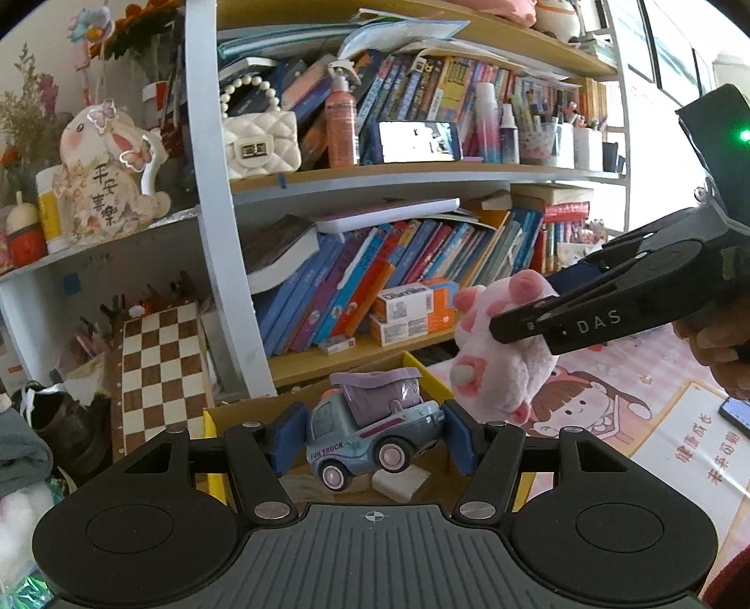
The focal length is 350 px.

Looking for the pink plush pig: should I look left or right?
Right
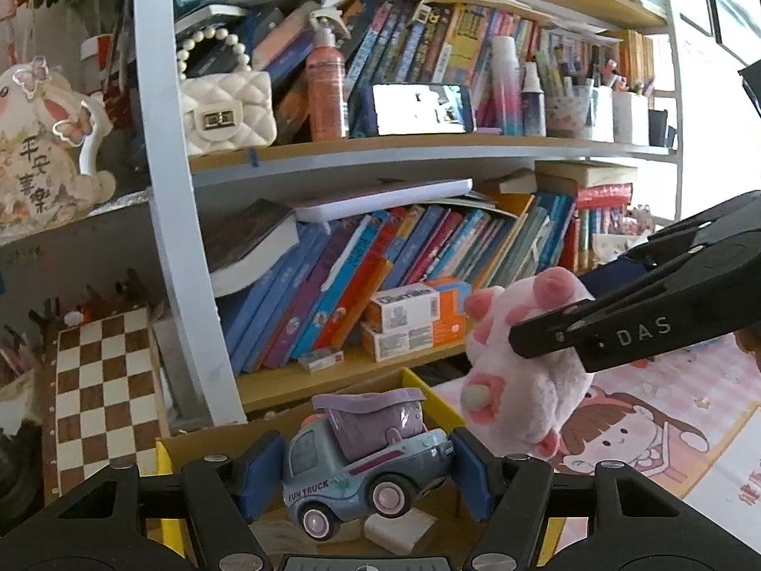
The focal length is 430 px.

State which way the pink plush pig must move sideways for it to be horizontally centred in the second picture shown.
Left
